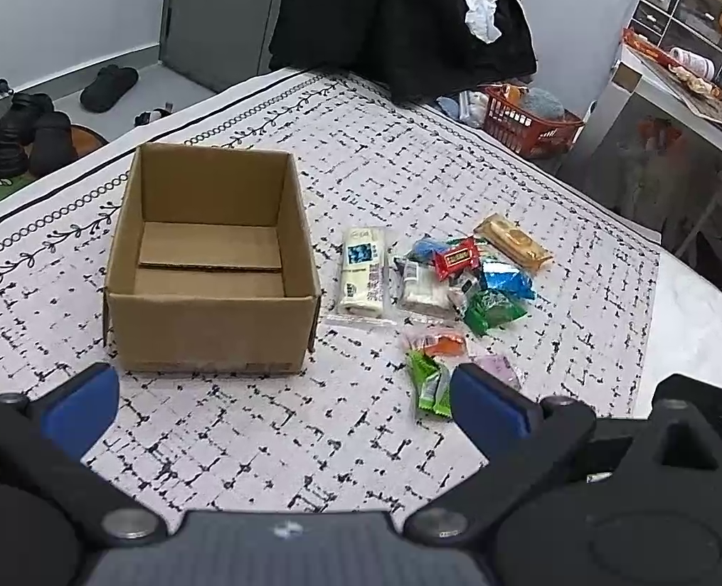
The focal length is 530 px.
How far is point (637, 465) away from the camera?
74 mm

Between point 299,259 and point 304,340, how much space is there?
0.07 meters

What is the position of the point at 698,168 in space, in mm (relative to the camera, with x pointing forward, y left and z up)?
(905, -704, 229)

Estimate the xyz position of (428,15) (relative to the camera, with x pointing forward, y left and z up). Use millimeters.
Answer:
(770, -122, 444)

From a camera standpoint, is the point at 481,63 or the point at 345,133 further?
the point at 481,63

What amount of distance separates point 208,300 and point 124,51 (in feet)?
5.08

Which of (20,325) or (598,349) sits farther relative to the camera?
(598,349)

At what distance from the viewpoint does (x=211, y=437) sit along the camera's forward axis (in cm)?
37.3

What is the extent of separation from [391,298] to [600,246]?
346mm

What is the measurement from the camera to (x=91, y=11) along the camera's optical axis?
4.155ft

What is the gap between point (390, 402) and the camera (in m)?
0.43

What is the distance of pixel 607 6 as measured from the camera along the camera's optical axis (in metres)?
0.94

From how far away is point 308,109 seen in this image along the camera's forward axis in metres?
0.73

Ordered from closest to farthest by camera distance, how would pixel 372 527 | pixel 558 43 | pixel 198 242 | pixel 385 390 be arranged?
pixel 372 527, pixel 385 390, pixel 198 242, pixel 558 43

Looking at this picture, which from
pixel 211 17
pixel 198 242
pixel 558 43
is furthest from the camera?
pixel 211 17

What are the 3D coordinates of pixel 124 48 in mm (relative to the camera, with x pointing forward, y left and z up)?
(1479, 763, 801)

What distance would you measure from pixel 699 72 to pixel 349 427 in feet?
2.90

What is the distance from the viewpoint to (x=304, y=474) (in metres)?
0.37

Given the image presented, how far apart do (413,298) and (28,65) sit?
4.469 ft

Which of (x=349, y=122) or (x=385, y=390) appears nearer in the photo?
(x=385, y=390)

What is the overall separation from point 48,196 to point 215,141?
0.743 ft

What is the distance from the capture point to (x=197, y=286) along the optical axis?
46.3 cm

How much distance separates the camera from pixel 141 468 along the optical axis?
0.34m
